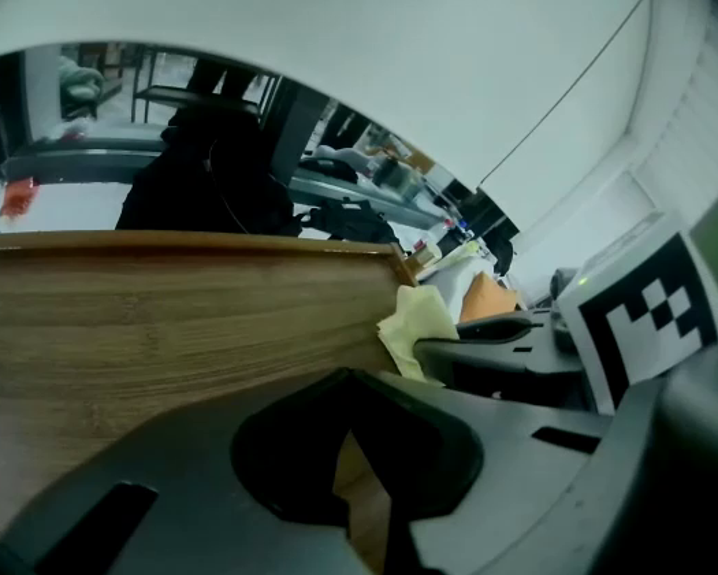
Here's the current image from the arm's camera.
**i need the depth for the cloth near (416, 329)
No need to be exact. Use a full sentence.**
The cloth near (416, 329) has a depth from the camera of 17 centimetres.

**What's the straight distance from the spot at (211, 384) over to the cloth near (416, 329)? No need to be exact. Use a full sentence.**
The estimated distance from the cloth near (416, 329) to the spot at (211, 384) is 15 centimetres.

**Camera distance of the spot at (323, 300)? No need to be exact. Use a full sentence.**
Measured from the camera, the spot at (323, 300) is 16 centimetres away.

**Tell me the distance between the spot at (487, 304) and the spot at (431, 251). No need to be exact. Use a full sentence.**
Going straight from the spot at (487, 304) to the spot at (431, 251) covers 86 centimetres.

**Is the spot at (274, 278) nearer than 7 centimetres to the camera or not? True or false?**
false

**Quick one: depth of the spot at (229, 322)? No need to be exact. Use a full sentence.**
The camera is separated from the spot at (229, 322) by 11 centimetres.

